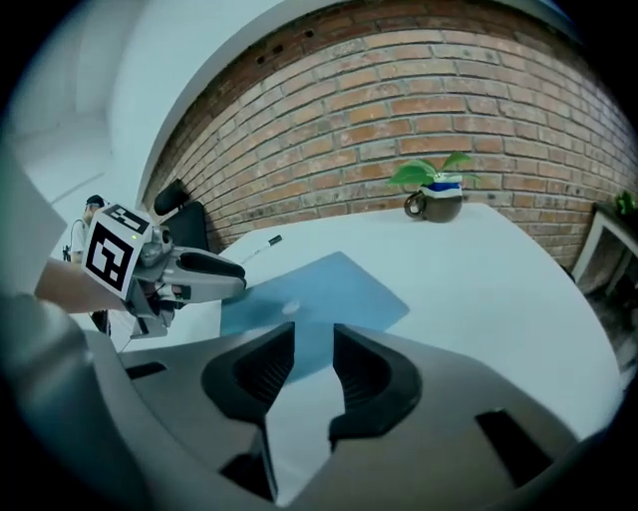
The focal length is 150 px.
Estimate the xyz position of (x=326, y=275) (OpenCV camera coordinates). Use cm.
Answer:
(1.3, 3.5, 21.3)

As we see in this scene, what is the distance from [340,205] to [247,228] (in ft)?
1.709

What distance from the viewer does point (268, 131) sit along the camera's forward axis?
457 millimetres

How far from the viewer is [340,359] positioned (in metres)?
0.094

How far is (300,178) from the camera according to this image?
0.526 m

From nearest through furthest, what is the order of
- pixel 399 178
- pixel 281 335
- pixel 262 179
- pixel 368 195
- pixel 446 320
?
pixel 281 335
pixel 446 320
pixel 399 178
pixel 368 195
pixel 262 179

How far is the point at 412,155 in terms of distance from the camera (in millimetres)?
361

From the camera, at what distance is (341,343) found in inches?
3.70

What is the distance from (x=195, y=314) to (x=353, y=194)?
54.5 cm

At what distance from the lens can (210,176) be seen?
660 mm

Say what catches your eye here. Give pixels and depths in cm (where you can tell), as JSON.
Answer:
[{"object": "brick wall", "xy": [419, 101]}, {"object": "potted plant", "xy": [436, 192], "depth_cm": 22.6}]

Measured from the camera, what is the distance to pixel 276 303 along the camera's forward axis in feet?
0.636

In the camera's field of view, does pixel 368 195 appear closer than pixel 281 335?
No

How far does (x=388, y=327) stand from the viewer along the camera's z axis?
0.130 metres

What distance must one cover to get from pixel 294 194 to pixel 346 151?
252 mm

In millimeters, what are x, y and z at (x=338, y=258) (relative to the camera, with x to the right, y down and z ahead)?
(34, 12, 245)

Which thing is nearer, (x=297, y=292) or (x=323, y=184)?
(x=297, y=292)

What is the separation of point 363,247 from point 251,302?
0.208 m
